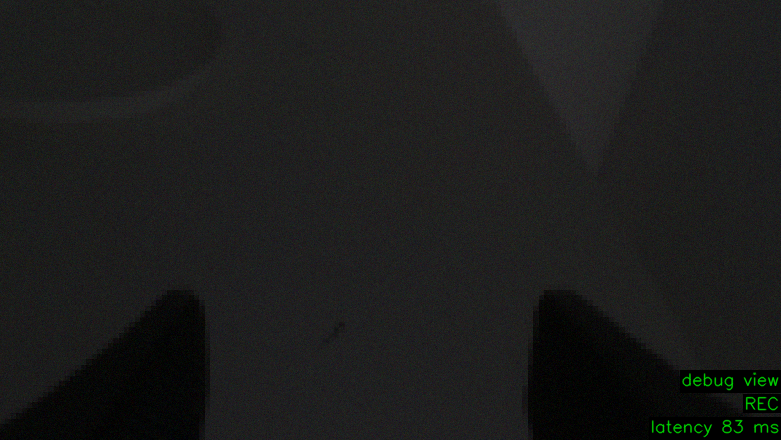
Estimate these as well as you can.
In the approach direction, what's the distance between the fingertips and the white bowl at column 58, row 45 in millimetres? 372 mm
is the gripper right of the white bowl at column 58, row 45 yes
